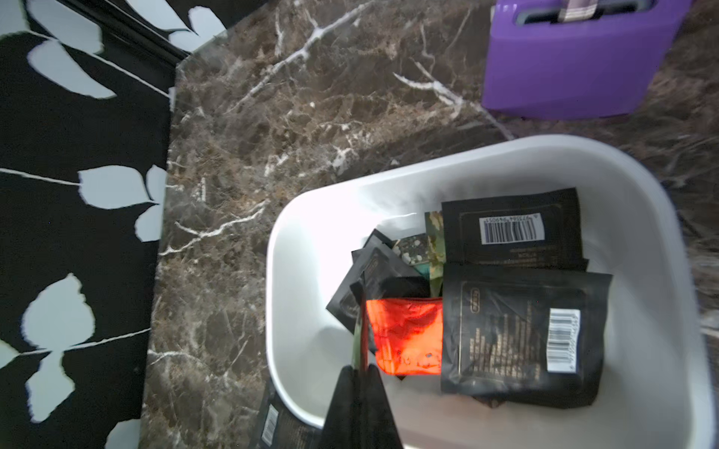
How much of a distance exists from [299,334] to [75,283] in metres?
0.43

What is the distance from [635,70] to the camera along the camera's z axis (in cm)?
13.4

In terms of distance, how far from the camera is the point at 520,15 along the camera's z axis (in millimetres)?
140

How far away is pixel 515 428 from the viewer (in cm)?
15.0

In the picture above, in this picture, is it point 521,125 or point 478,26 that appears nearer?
point 521,125

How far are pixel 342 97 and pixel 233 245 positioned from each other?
235 millimetres

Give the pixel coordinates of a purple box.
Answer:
(576, 66)

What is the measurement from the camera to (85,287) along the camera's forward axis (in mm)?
409

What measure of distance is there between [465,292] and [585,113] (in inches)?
5.46

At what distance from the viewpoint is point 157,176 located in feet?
1.62

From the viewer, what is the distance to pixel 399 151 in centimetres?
24.1

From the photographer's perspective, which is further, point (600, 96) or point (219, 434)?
point (219, 434)

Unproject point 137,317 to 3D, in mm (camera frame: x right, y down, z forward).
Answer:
(-404, 151, 465)

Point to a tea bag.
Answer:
(360, 330)

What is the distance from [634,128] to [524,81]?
76 millimetres

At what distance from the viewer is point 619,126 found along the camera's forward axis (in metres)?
0.17

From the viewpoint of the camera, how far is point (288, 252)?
0.23 meters

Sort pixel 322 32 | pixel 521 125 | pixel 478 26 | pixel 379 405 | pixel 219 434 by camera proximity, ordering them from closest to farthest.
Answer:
pixel 379 405
pixel 521 125
pixel 478 26
pixel 322 32
pixel 219 434

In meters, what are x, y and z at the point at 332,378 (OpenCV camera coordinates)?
(-0.020, 0.120, 0.220)
